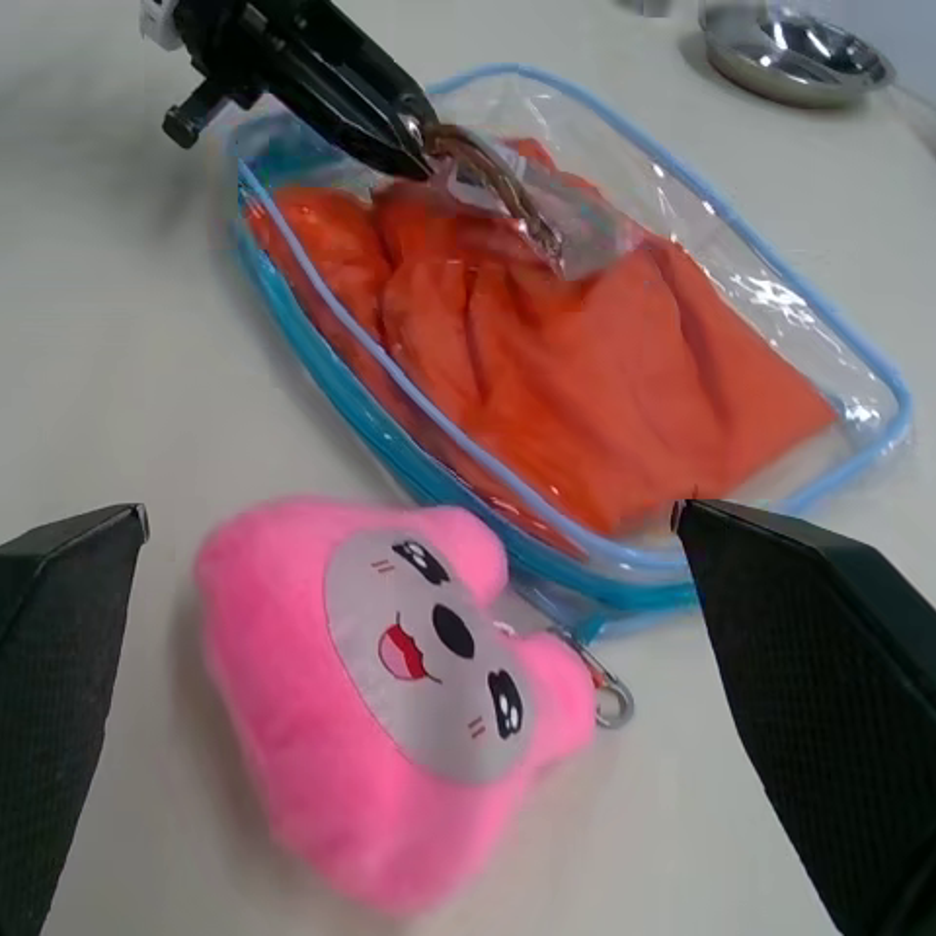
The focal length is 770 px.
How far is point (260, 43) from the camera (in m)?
0.259
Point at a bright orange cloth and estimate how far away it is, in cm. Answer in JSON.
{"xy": [617, 385], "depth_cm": 27.6}
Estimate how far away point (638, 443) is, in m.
0.265
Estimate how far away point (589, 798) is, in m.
0.206
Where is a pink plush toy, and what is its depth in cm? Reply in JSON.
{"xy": [400, 720], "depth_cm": 15.0}
